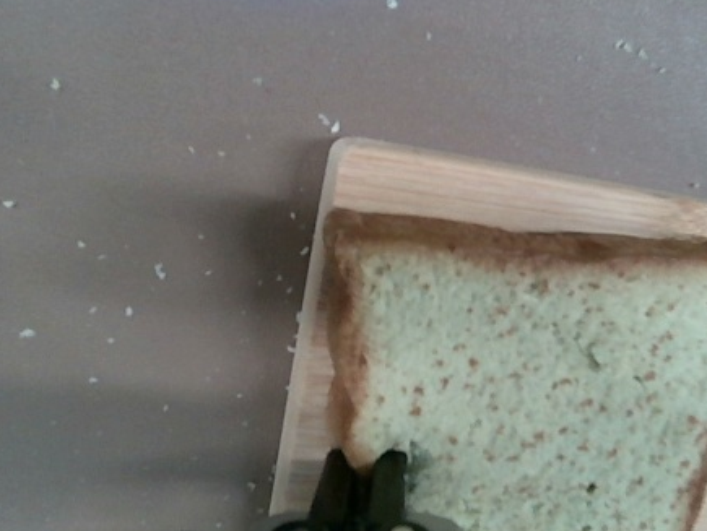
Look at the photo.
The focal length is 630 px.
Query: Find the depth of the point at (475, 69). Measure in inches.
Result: approximately 6.2in
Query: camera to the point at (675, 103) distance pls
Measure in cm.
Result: approximately 16.7cm
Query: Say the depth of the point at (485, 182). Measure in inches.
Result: approximately 6.1in
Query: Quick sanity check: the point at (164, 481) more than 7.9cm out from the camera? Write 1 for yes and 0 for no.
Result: 1
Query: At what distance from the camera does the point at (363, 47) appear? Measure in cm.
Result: approximately 15.1cm
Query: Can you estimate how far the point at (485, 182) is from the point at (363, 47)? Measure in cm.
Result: approximately 4.4cm
